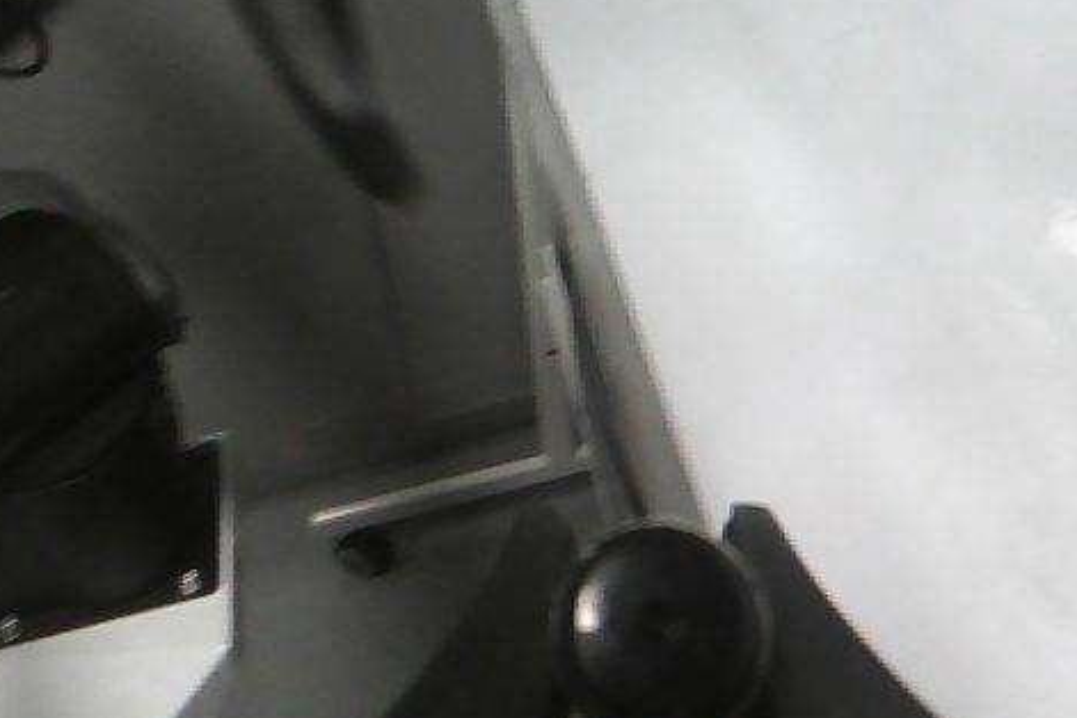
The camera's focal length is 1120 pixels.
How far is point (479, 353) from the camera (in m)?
1.29
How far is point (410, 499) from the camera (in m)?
1.33
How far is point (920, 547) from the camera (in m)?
0.31
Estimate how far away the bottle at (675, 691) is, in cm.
7.1
